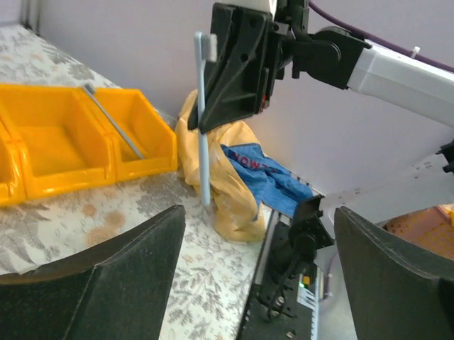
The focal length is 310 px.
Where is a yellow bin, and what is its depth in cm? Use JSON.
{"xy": [55, 130], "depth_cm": 52.6}
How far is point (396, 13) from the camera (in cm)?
60.1
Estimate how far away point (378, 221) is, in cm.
45.0
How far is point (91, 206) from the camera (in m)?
0.464
